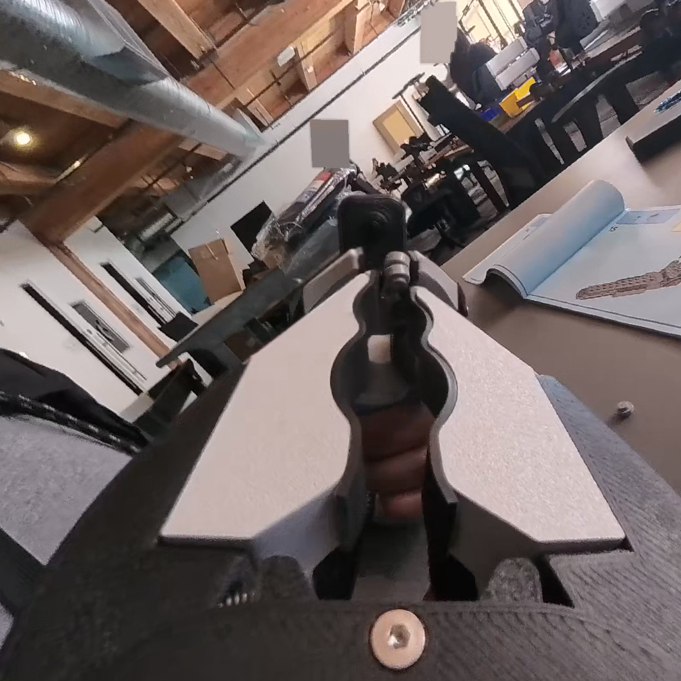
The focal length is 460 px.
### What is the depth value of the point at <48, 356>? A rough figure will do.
482 cm.

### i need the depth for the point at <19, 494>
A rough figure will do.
27 cm.

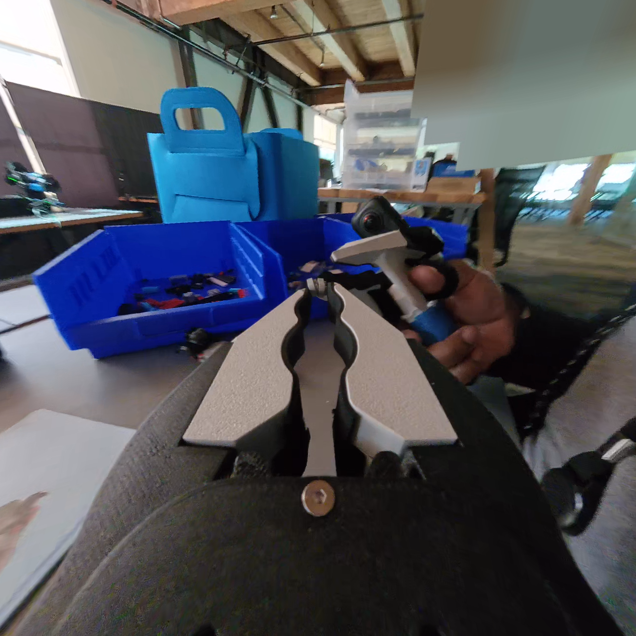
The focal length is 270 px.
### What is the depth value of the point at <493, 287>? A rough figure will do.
22 cm.

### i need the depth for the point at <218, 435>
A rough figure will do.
7 cm.

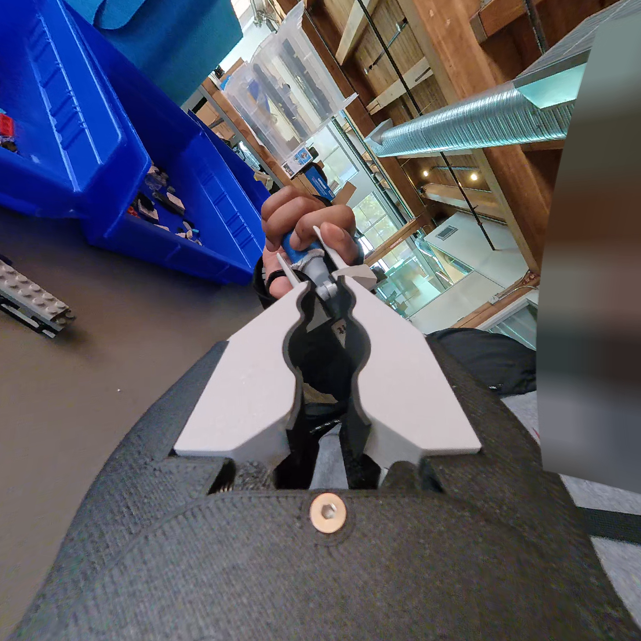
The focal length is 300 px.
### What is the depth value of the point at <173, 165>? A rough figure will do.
51 cm.

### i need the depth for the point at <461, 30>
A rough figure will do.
284 cm.

